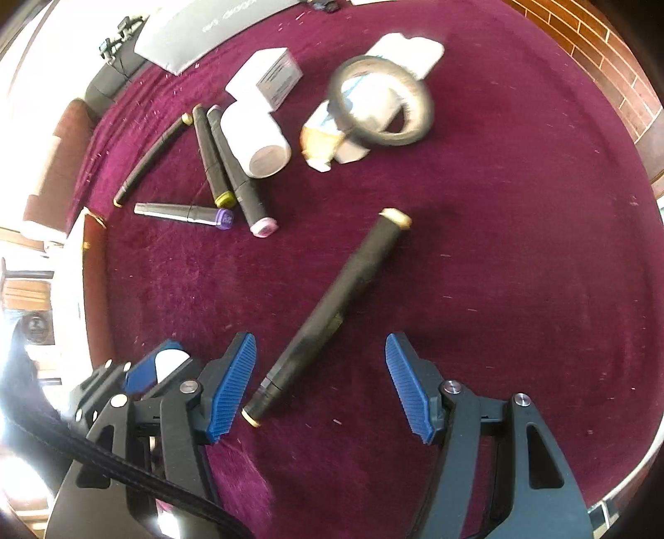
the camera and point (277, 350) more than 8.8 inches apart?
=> No
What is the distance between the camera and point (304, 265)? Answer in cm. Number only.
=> 13.8
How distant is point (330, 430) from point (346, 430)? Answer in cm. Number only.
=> 0.9
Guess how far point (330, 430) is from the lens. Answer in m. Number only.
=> 0.121
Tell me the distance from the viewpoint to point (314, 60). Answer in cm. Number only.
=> 15.8
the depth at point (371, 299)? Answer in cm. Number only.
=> 12.3
